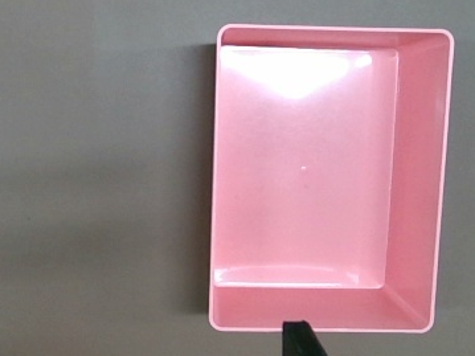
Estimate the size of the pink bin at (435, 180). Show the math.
Actual span ≈ 32.8 cm
Opposite edges: (327, 331), (334, 28)
Apparent span = sqrt((334 - 327)^2 + (331 - 28)^2) = 303 px
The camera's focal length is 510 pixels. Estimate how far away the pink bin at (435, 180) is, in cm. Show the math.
Depth = focal length * actual span / apparent span = 510 * 32.8 / 303 = 55.2 cm
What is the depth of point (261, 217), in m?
0.637
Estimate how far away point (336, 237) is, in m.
0.639
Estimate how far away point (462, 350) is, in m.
0.655
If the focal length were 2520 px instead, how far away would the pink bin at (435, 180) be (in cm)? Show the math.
Depth = focal length * actual span / apparent span = 2520 * 32.8 / 303 = 272.8 cm
